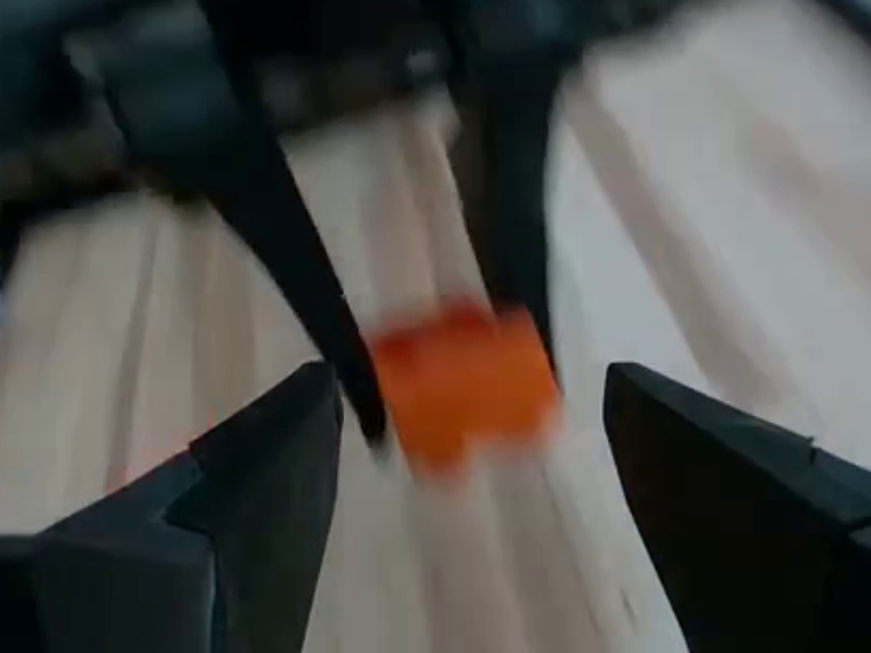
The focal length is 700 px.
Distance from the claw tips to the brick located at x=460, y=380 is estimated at 27mm.
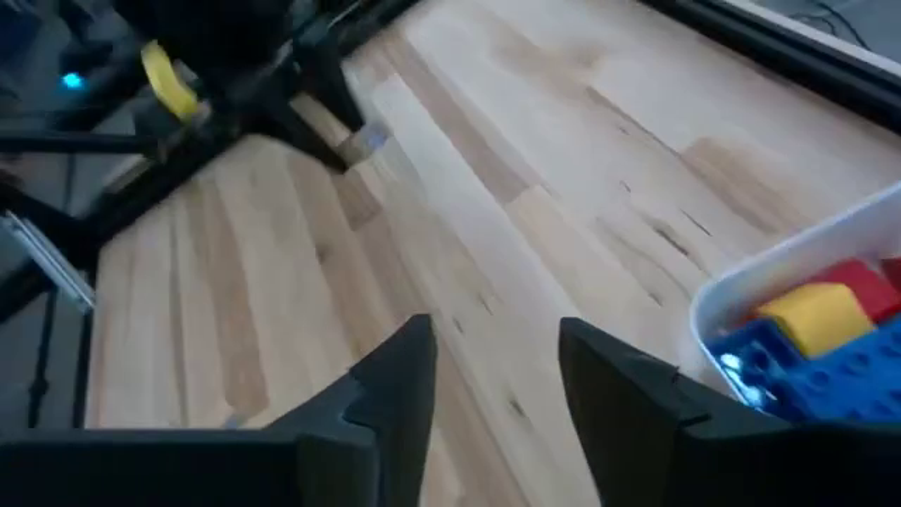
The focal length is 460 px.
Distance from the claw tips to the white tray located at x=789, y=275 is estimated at 197mm.
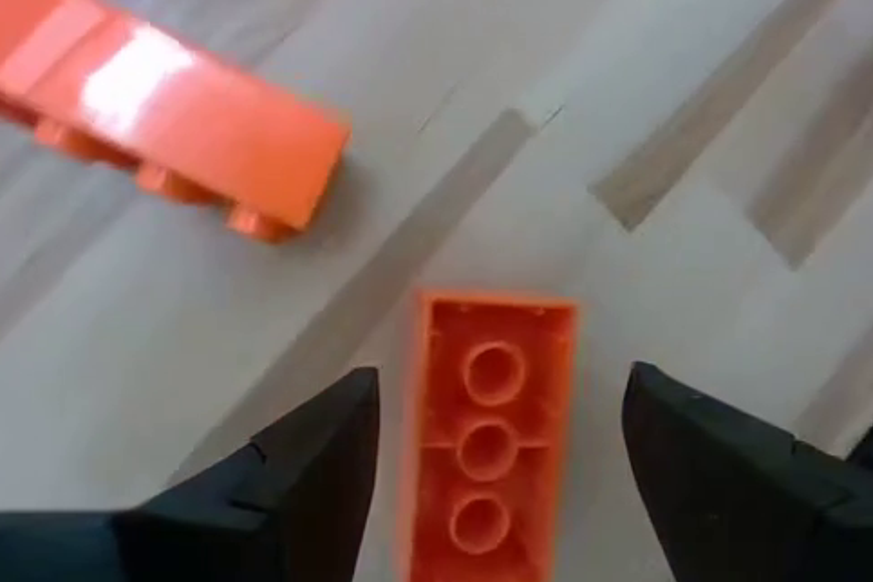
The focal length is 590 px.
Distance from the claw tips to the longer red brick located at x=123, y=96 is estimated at 82mm.
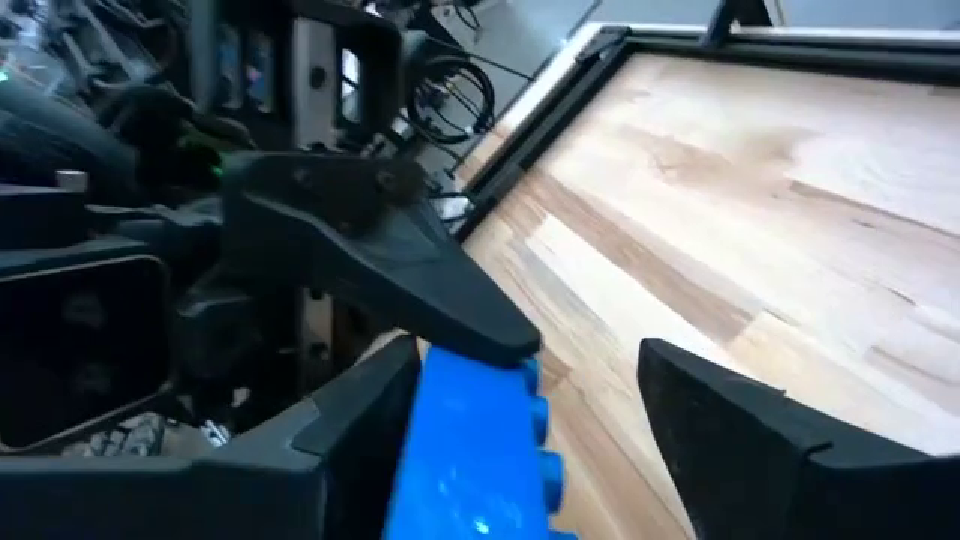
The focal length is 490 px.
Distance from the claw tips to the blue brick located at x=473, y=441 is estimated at 41mm.
